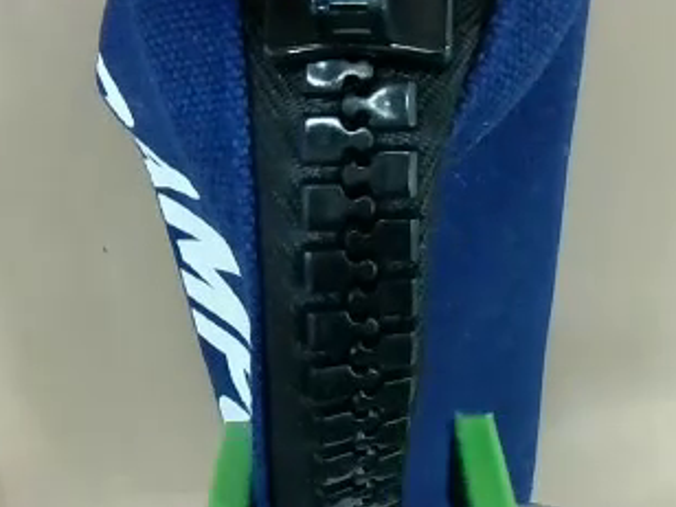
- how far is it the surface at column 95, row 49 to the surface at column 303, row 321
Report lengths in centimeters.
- roughly 10.9 cm
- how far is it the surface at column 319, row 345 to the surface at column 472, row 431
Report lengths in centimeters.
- roughly 4.6 cm
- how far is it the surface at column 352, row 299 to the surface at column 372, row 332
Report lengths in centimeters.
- roughly 0.5 cm
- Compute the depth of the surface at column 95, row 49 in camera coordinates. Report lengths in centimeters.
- roughly 17.4 cm
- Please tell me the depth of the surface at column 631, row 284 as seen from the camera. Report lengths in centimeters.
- roughly 21.2 cm
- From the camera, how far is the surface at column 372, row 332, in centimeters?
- roughly 9.6 cm
